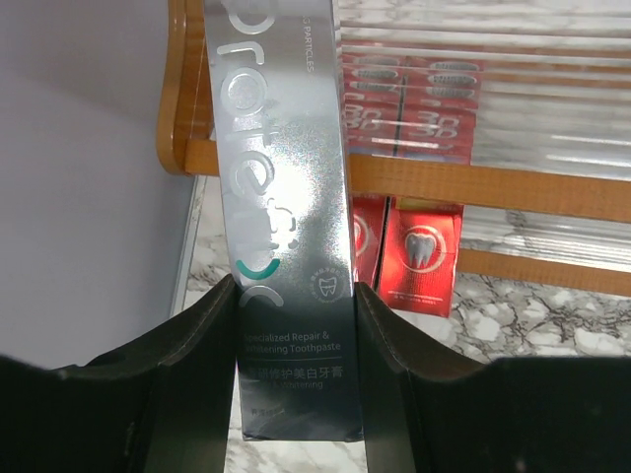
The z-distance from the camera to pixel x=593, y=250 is 0.325 meters.
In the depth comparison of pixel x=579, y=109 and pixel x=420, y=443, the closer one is pixel x=420, y=443.
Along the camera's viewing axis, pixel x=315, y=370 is 0.125 meters out.
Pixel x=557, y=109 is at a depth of 0.328 meters.
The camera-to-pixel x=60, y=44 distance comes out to 0.249 meters.
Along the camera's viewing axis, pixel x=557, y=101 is 0.327 meters out.
